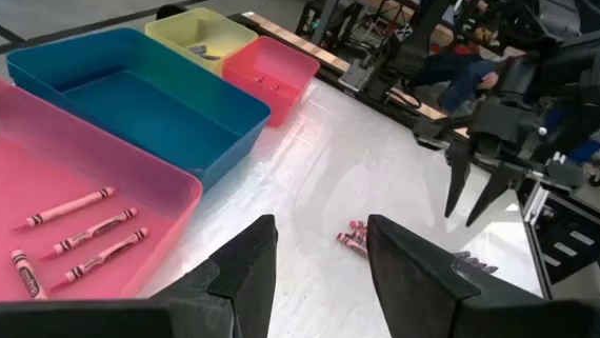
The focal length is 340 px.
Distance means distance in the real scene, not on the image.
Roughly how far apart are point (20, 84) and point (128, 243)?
0.218 meters

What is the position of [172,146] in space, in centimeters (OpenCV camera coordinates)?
(-16.9, -2.9, 44.6)

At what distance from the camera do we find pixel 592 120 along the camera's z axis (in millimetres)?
625

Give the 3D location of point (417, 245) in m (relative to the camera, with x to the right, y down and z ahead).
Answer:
(0.028, 0.018, 0.082)

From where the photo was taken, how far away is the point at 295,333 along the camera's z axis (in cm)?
32.1

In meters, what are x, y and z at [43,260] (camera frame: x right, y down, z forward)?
(-0.217, 0.077, 0.279)

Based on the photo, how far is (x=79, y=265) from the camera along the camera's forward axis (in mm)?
283

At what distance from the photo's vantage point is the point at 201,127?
1.625 ft

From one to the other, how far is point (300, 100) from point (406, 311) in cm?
61.1

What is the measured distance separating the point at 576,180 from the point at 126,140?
0.498 m

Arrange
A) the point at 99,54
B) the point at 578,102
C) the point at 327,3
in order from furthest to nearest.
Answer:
the point at 327,3, the point at 99,54, the point at 578,102

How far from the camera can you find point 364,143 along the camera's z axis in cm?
63.4

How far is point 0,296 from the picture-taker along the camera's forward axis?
0.249 m

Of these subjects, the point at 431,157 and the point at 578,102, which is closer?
the point at 578,102

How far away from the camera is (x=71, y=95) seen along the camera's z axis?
0.437m

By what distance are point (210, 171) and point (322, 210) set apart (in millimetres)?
173

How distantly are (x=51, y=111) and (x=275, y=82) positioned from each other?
0.409m

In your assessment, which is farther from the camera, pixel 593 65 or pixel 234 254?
pixel 593 65

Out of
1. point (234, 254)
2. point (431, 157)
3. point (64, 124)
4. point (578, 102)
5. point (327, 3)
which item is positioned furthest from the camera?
point (327, 3)

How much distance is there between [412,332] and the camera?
75 millimetres

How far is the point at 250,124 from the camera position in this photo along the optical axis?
0.497 meters

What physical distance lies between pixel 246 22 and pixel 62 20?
1.873 meters

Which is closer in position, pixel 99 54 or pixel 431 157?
pixel 99 54
